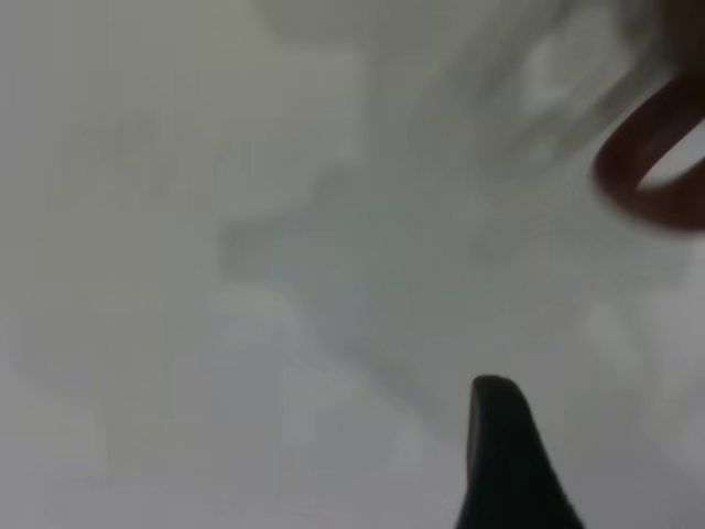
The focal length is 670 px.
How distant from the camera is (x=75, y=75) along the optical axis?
23.2 centimetres

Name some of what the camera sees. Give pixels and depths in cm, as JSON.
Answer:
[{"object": "red handle", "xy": [651, 165], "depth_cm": 22.2}]

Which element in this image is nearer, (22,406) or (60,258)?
(60,258)

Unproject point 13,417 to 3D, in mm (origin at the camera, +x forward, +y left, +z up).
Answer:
(283, 144, -60)

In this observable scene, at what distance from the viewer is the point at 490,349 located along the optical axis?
10.02 inches

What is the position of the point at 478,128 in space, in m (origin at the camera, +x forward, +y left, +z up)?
(0.226, -0.040, 0.048)

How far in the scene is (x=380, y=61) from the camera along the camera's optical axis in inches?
8.72

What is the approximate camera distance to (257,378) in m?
0.268

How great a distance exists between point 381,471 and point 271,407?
0.053m

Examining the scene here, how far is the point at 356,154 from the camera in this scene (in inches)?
9.18

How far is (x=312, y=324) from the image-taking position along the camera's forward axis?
25.7cm

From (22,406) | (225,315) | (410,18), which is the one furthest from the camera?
(22,406)

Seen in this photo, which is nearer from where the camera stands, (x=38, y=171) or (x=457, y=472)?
(x=38, y=171)

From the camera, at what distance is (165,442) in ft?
0.924

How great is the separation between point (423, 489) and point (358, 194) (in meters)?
0.127

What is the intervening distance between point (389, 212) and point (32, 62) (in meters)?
0.132

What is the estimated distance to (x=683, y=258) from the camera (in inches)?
9.29

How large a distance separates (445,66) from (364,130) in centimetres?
3.4
